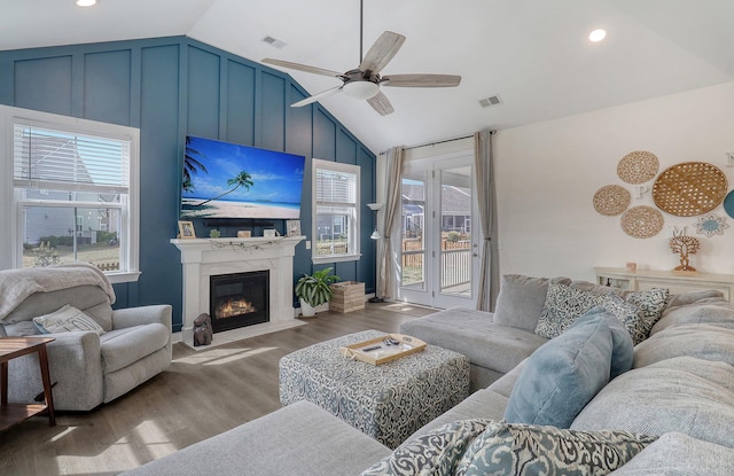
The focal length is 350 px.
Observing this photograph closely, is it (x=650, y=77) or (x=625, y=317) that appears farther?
(x=650, y=77)

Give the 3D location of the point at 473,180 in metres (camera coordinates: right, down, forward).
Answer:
(1.66, -0.90, 5.54)

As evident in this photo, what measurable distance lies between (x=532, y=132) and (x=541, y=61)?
44.7 inches

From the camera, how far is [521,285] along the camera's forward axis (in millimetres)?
3098

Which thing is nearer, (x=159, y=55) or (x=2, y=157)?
(x=2, y=157)

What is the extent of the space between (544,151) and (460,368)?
3.64m

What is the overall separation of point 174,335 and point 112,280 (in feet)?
3.04

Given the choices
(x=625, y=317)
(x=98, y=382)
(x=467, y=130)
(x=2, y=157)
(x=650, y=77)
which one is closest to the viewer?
(x=625, y=317)

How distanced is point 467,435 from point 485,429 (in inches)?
1.8

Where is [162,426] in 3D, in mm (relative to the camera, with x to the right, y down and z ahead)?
(-1402, 1288, 2422)

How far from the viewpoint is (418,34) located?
159 inches

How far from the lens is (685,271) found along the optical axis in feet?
12.5

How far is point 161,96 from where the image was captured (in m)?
4.09

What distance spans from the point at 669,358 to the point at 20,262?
4.86 metres

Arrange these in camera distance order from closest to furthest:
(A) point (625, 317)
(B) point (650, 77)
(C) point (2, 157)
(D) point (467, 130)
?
(A) point (625, 317) < (C) point (2, 157) < (B) point (650, 77) < (D) point (467, 130)

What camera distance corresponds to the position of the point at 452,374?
2.34 meters

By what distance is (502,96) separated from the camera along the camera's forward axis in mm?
4582

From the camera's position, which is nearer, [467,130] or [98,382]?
[98,382]

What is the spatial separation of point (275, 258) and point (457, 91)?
3401 millimetres

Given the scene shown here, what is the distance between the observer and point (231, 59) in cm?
465

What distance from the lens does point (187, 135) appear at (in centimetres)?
416

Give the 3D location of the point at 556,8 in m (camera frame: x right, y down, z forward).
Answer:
(1.80, -2.18, 3.36)

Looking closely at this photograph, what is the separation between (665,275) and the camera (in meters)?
3.71
